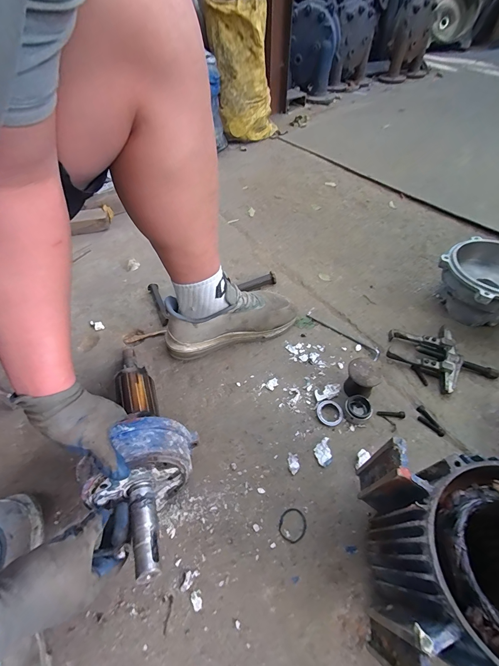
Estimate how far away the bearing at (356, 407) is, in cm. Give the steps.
Opposite edges: (358, 395), (358, 424)
True size ≈ 5.2 cm
Apparent size = 424 - 395 = 29 px
Focal length ≈ 300 px
Depth = focal length · true size / apparent size = 300 · 5.2 / 29 = 53.8 cm
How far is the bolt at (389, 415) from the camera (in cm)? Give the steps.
Opposite edges: (376, 415), (405, 415)
True size ≈ 5.3 cm
Apparent size = 405 - 376 = 29 px
Depth = focal length · true size / apparent size = 300 · 5.3 / 29 = 54.8 cm
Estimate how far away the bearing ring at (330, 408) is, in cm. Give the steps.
Opposite edges: (315, 413), (343, 413)
True size ≈ 5.0 cm
Apparent size = 343 - 315 = 28 px
Depth = focal length · true size / apparent size = 300 · 5.0 / 28 = 53.6 cm
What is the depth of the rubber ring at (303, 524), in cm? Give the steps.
Opposite edges: (292, 507), (292, 544)
True size ≈ 5.6 cm
Apparent size = 544 - 507 = 37 px
Depth = focal length · true size / apparent size = 300 · 5.6 / 37 = 45.4 cm
